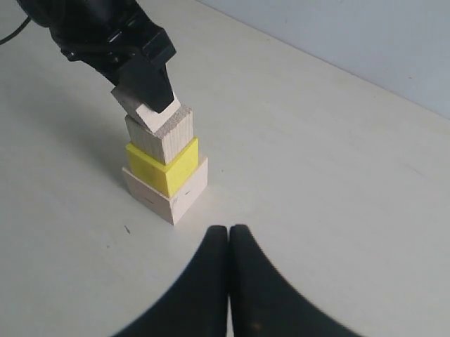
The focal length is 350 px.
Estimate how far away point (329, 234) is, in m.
0.494
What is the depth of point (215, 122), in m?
0.597
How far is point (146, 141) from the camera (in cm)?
35.9
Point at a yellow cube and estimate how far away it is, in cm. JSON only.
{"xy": [166, 178], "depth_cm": 38.5}
